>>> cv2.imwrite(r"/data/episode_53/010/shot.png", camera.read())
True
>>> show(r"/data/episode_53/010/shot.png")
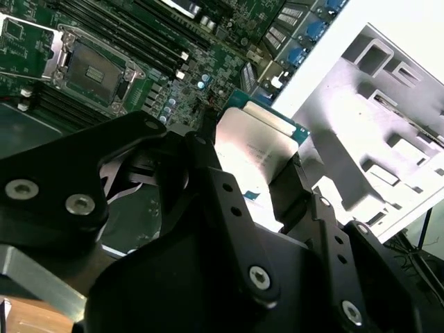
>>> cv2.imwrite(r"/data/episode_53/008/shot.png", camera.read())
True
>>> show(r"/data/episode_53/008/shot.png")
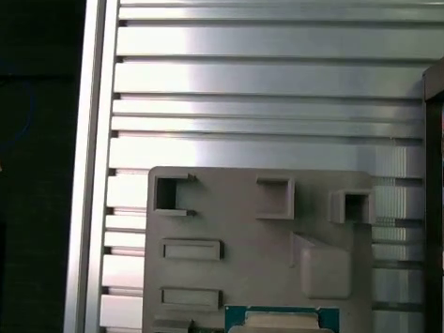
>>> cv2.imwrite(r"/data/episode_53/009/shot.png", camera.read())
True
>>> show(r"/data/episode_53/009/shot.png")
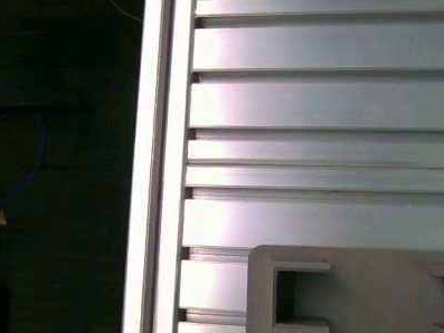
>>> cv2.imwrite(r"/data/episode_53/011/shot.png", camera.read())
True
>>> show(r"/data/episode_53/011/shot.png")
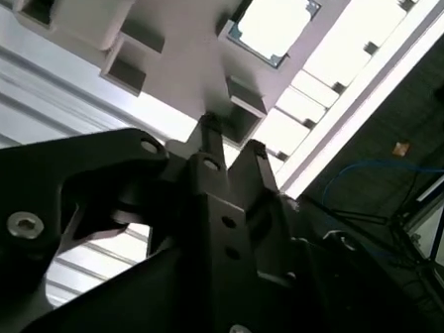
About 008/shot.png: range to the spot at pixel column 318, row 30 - 376 mm
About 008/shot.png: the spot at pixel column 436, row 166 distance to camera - 337 mm
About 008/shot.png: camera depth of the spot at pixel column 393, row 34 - 369 mm
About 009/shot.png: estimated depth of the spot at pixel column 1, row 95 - 1251 mm
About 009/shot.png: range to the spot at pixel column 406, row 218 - 267 mm
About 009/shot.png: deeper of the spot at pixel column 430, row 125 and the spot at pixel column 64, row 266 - The spot at pixel column 64, row 266
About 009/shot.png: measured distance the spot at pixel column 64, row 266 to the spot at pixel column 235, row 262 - 980 mm
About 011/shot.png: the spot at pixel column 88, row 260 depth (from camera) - 431 mm
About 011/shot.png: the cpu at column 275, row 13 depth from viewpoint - 290 mm
